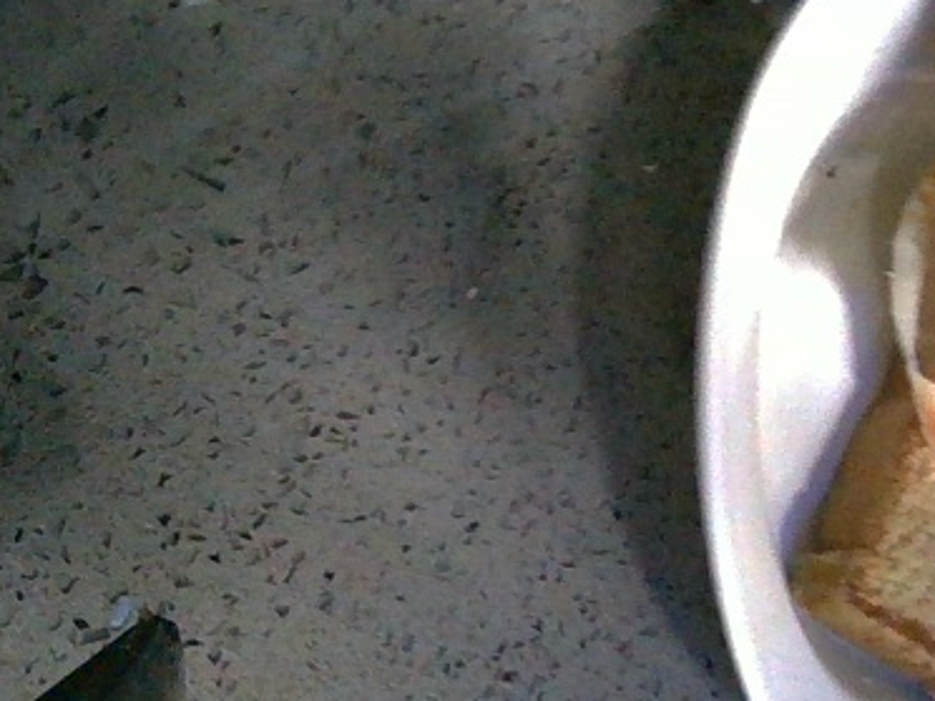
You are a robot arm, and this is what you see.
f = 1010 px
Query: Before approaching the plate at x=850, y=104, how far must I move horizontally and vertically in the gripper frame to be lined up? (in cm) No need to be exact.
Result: Right: 6 centimetres, then up: 3 centimetres.
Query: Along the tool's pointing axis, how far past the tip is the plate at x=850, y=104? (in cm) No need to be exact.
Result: About 13 centimetres.
